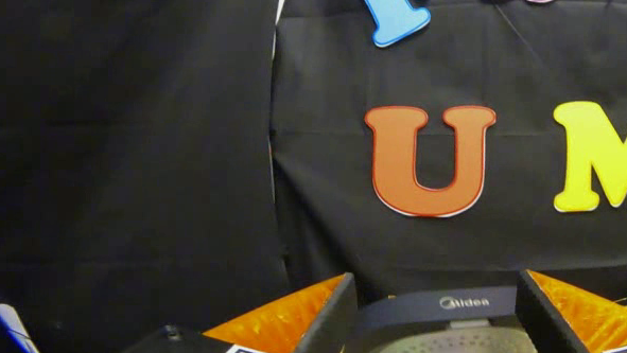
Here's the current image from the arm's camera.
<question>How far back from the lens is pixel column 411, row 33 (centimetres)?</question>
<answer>approx. 71.6 centimetres</answer>
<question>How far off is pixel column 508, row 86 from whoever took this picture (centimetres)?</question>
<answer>approx. 60.9 centimetres</answer>
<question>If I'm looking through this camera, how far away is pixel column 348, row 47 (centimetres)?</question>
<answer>approx. 80.6 centimetres</answer>
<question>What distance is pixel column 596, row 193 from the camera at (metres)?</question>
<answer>approx. 0.531 metres</answer>
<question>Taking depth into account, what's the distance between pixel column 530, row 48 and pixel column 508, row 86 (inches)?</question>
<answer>approx. 4.6 inches</answer>
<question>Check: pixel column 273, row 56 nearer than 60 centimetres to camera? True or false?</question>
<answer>false</answer>
